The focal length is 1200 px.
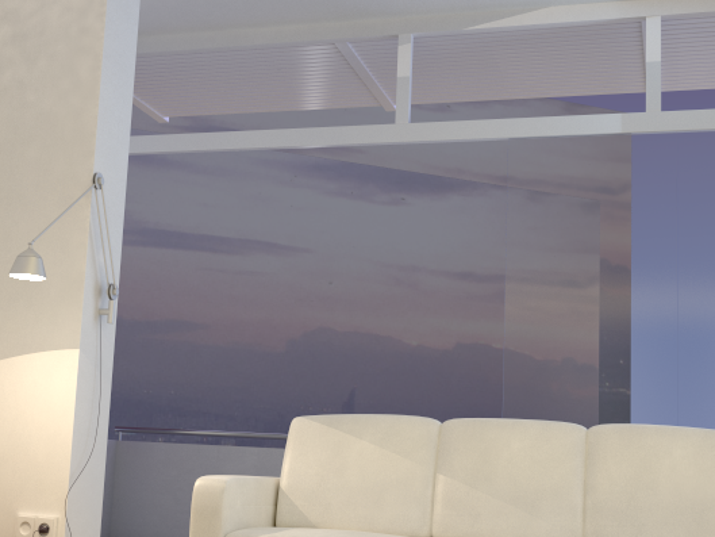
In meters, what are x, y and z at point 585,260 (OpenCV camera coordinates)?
(1.37, -0.05, 7.40)

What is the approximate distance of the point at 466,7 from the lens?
774cm

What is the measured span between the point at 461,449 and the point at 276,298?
788cm

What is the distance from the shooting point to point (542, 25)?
25.3 feet

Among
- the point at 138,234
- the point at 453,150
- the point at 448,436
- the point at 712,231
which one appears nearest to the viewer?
the point at 448,436

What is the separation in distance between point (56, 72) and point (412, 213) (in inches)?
322

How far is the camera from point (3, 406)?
17.4ft

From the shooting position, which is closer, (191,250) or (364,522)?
(364,522)

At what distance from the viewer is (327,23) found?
8066mm

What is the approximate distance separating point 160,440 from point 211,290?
5.34 feet

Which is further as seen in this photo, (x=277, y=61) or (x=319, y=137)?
(x=277, y=61)

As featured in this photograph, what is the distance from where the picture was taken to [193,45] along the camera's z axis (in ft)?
27.2

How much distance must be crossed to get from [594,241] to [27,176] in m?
3.53

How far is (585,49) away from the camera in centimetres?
820

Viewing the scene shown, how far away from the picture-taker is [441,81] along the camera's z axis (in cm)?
894

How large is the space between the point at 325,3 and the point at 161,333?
17.1ft

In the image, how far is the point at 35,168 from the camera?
18.0ft

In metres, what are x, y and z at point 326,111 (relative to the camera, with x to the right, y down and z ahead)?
(-0.36, -1.78, 13.65)

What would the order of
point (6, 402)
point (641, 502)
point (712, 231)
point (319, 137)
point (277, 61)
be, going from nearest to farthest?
point (641, 502) < point (6, 402) < point (712, 231) < point (319, 137) < point (277, 61)

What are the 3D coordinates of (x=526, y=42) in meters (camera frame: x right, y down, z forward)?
(1.11, -1.50, 8.09)

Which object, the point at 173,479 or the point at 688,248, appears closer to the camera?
the point at 688,248

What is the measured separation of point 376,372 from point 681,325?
609 cm

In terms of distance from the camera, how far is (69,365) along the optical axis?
207 inches
